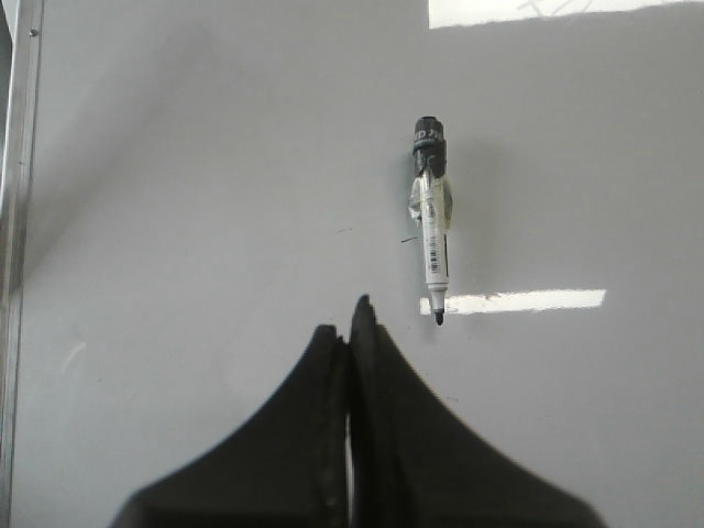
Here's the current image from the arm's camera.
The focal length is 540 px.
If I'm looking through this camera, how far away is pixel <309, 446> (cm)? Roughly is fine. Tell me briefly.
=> 7 centimeters, roughly.
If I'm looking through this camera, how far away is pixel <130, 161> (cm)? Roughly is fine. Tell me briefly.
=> 40 centimeters, roughly.
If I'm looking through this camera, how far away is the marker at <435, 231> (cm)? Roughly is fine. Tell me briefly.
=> 35 centimeters, roughly.
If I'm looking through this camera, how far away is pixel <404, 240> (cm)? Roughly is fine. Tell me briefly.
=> 37 centimeters, roughly.
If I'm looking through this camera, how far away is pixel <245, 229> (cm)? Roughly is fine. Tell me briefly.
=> 38 centimeters, roughly.
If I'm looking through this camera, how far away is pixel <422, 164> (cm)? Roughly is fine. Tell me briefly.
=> 36 centimeters, roughly.
